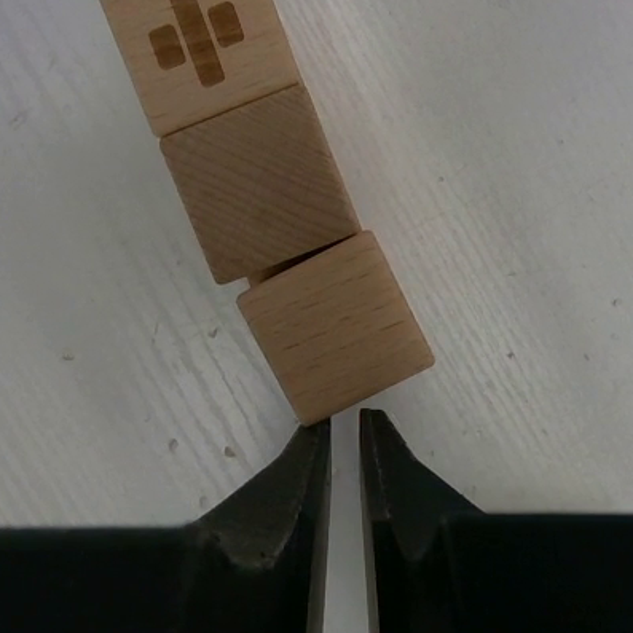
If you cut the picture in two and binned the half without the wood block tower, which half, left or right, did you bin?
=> right
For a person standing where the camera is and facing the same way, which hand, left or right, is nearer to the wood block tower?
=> left
